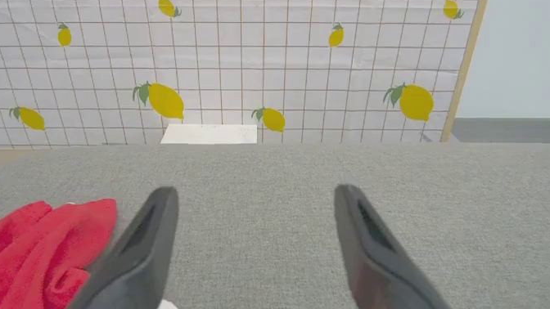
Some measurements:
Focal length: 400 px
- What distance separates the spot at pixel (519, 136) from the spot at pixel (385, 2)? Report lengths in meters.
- Approximately 0.657 m.
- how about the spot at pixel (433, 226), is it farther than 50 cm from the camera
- No.
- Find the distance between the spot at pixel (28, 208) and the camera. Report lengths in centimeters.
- Approximately 28.3 cm.
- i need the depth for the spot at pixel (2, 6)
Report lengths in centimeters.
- Approximately 80.1 cm.
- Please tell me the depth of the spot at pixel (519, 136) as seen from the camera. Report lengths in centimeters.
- Approximately 122.0 cm.
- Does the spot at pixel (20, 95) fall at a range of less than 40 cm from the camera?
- No.
